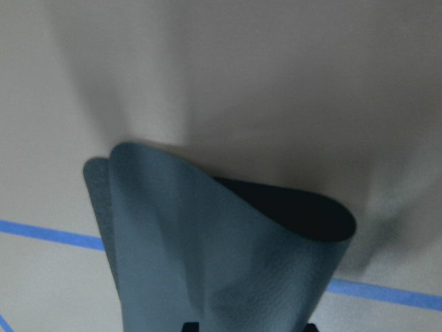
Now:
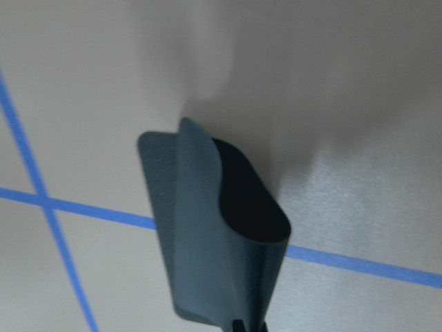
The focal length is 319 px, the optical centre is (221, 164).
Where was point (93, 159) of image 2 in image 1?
out of view
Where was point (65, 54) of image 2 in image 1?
out of view
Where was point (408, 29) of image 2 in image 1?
out of view
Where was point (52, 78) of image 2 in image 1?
out of view
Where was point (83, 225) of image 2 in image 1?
out of view
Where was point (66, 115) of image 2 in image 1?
out of view
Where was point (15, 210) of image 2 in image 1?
out of view
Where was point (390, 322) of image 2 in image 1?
out of view
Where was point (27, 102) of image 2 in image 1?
out of view
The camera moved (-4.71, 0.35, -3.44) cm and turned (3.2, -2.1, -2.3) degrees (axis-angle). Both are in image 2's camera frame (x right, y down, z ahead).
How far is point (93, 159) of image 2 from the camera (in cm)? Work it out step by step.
In image 1: out of view, so can't triangulate
Estimated depth ≈ 18.5 cm
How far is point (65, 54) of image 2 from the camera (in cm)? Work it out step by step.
In image 1: out of view, so can't triangulate
Estimated depth ≈ 15.2 cm
